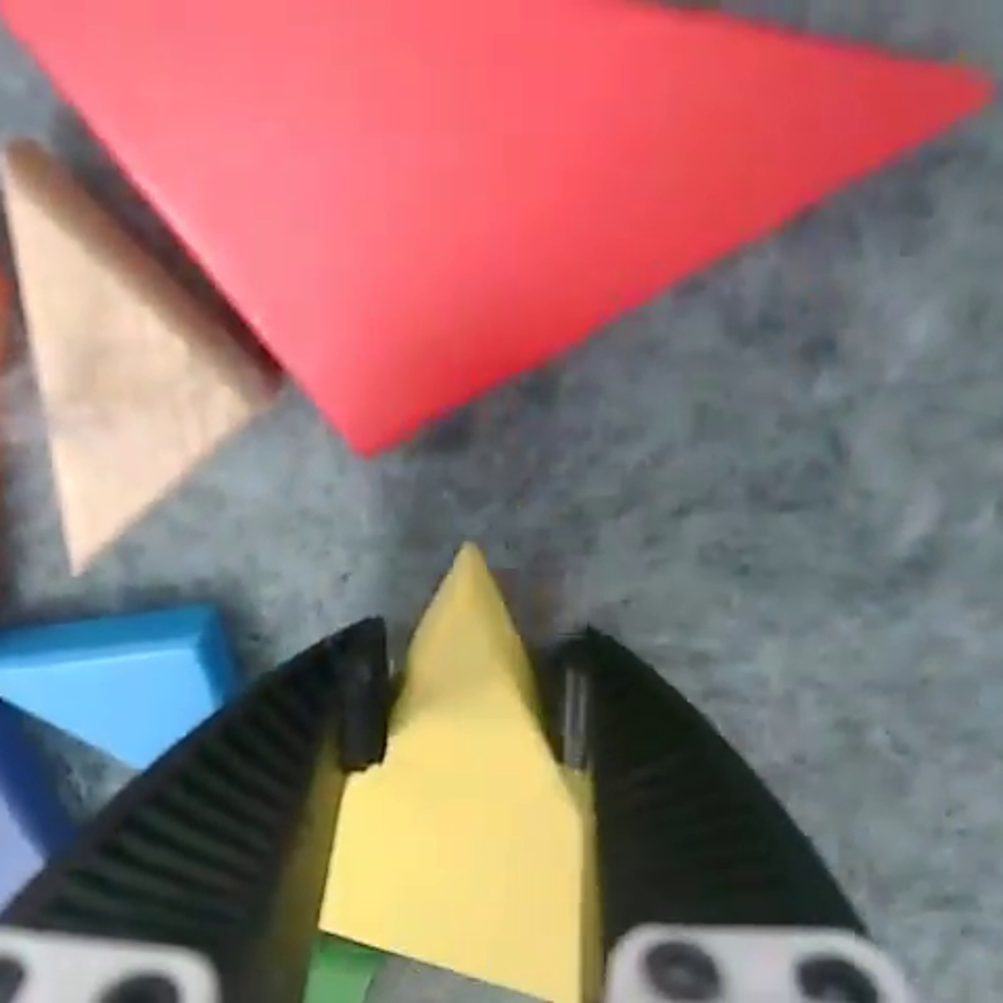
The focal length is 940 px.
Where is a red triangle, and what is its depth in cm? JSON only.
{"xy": [475, 189], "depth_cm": 8.8}
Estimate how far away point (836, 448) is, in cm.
10.7
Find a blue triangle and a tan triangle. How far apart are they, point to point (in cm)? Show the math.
Blue triangle: pixel (101, 669), depth: about 11.7 cm
Tan triangle: pixel (122, 377), depth: about 9.8 cm
Offset in the image plane: about 3.5 cm
Depth offset = 11.7 - 9.8 = 1.9 cm
Total distance = sqrt(offset in the image plane^2 + depth offset^2) = sqrt(3.5^2 + 1.9^2) = 4.0 cm
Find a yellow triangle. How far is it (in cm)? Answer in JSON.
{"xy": [464, 838], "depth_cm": 12.6}
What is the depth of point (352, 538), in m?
0.116
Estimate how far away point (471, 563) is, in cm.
11.4
